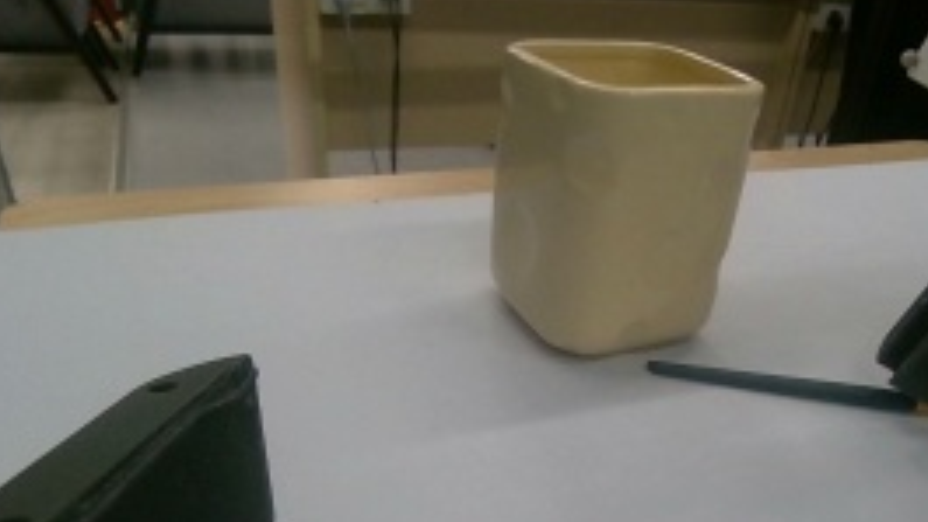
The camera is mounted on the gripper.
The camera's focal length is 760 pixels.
Prompt: With y pointing up, when moving the mouse from the cup at (x=628, y=117) to the black pen at (x=884, y=401), is the vertical offset negative or positive?
Response: Negative

Prompt: Trimming the picture from its left side, which would disappear sooner: the black pen at (x=884, y=401) or the cup at (x=628, y=117)?
Response: The cup

Prompt: If the image were wrongly displayed as its mirror image, which way would one look from the black pen at (x=884, y=401) to find the cup at (x=628, y=117), left or right?
Response: Right

Prompt: Sweeping a ruler's edge bottom-to-top across the picture, which object does it meet first, the black pen at (x=884, y=401) or the cup at (x=628, y=117)?
Response: The black pen

